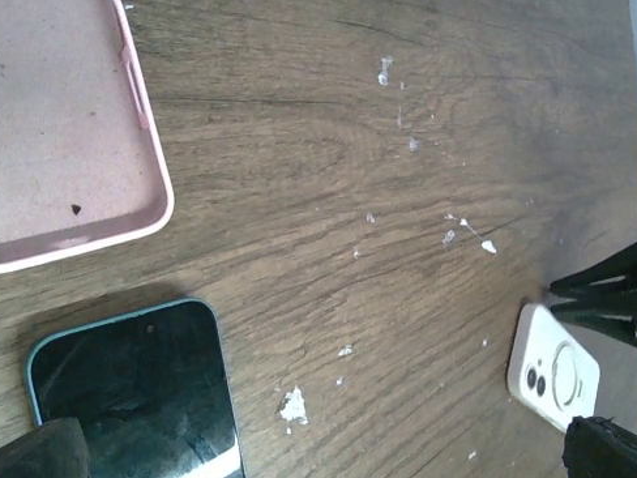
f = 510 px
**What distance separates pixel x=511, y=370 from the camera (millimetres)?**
I'd say 384 millimetres.

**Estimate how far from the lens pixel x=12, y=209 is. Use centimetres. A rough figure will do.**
17 centimetres, roughly.

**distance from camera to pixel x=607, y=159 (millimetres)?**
Estimated at 551 millimetres.

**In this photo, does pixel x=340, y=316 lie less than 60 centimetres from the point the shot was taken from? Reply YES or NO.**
YES

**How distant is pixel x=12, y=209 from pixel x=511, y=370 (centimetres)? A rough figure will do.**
Straight line: 35 centimetres.

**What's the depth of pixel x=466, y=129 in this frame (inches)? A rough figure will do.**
I'd say 14 inches.

